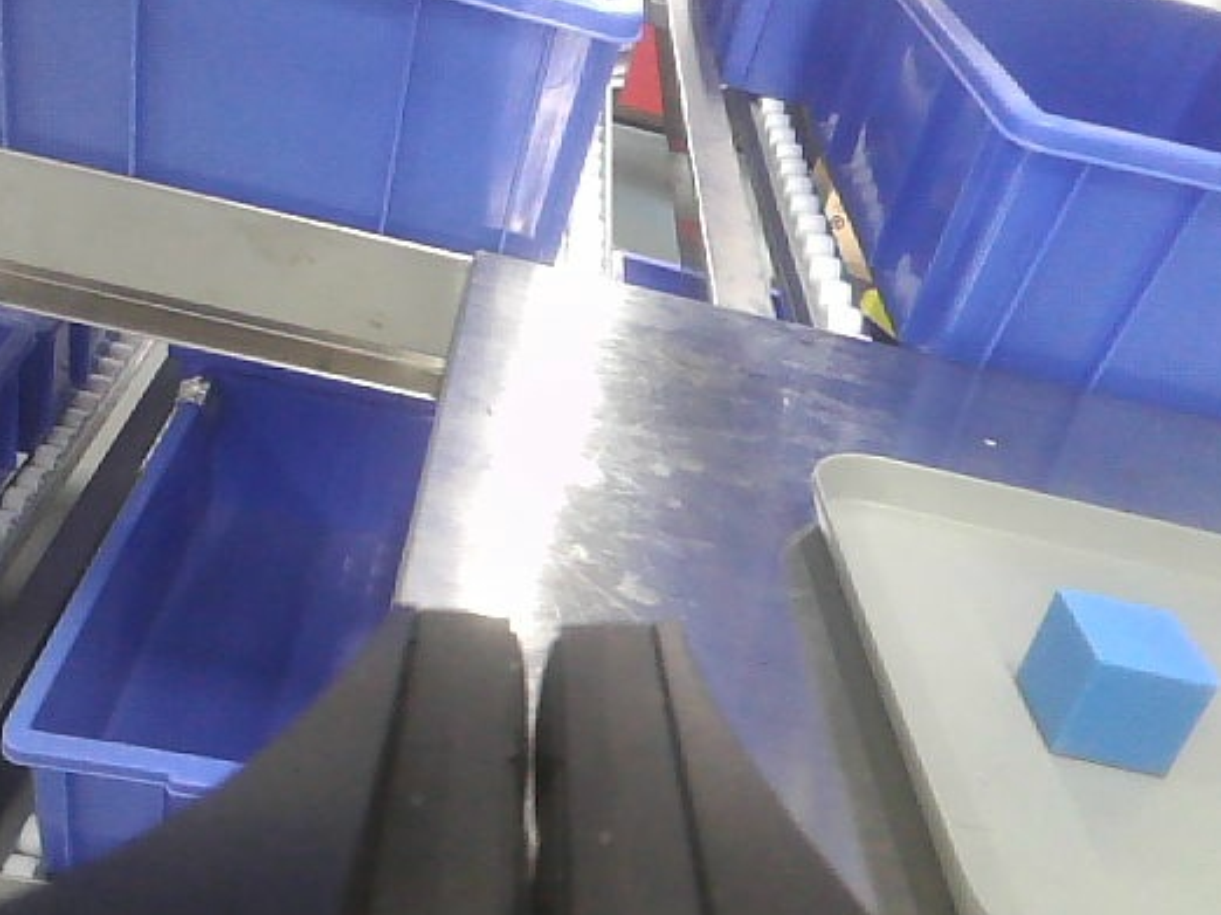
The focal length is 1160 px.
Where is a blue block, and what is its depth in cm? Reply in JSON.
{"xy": [1116, 682], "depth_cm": 31.1}
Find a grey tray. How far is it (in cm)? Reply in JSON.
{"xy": [1121, 899], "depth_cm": 28.3}
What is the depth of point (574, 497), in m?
0.400
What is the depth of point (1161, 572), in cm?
44.0
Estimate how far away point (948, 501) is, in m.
0.437
